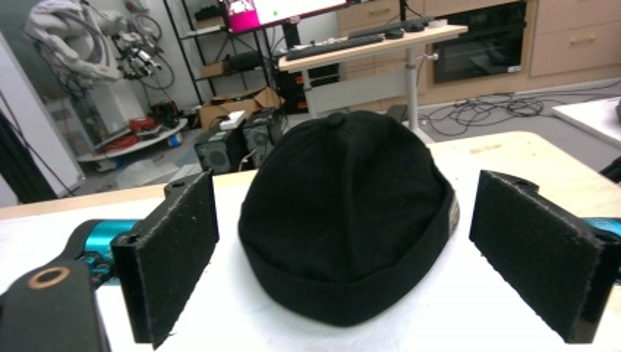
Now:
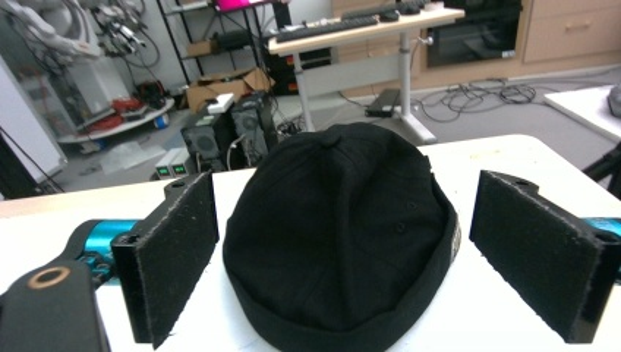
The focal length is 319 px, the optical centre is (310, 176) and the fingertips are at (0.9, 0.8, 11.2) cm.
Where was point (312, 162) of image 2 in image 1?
[319, 141]
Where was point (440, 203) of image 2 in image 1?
[438, 181]
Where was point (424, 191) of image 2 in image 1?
[423, 171]
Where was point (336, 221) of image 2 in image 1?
[340, 189]
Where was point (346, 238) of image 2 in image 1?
[350, 203]
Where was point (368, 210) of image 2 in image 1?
[371, 186]
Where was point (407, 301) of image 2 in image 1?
[407, 259]
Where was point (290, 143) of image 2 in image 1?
[299, 127]
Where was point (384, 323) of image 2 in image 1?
[386, 277]
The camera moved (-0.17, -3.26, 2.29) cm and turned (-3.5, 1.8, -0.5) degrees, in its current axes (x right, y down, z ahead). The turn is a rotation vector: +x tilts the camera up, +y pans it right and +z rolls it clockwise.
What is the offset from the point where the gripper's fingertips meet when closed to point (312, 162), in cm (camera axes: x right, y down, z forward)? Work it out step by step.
Match in image 1: (319, 141)
Lens distortion: small
Without the rotation = (319, 141) rotated by (3.5, -1.8, 0.5) degrees = (309, 121)
Shift in y = 121 − 162 = -41 px
Pixels from centre = 121 − 176 = -55 px
Depth = (focal length × move down − pixels from centre × move ahead) / shift = (319 × (-3.26) − (-55) × 2.29) / (-41) = (-1039.94 − (-125.95)) / (-41) = -913.99 / (-41) = 22.3 cm
Right of the camera = (x − centre x) × depth / focal length = (312 − 310) × 22.3 / 319 = 0.1 cm
Down from the camera = (y − centre y) × depth / focal length = (162 − 176) × 22.3 / 319 = -1.0 cm
From the fingertips = (right, down, depth) − fingertips = (0.1, -1.0, 22.3) − (0.9, 0.8, 11.2) = (-0.8, -1.8, 11.1) cm
Between the fingers? no
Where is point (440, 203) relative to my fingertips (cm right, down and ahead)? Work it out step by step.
Match in image 1: (438, 181)
Lens distortion: small
Without the rotation = (438, 181) rotated by (3.5, -1.8, 0.5) degrees = (427, 163)
Shift in y = 163 − 203 = -40 px
Pixels from centre = 163 − 176 = -13 px
Depth = (focal length × move down − pixels from centre × move ahead) / shift = (319 × (-3.26) − (-13) × 2.29) / (-40) = (-1039.94 − (-29.77)) / (-40) = -1010.17 / (-40) = 25.3 cm
Right of the camera = (x − centre x) × depth / focal length = (440 − 310) × 25.3 / 319 = 10.3 cm
Down from the camera = (y − centre y) × depth / focal length = (203 − 176) × 25.3 / 319 = 2.1 cm
From the fingertips = (right, down, depth) − fingertips = (10.3, 2.1, 25.3) − (0.9, 0.8, 11.2) = (9.4, 1.3, 14.1) cm
Between the fingers? no
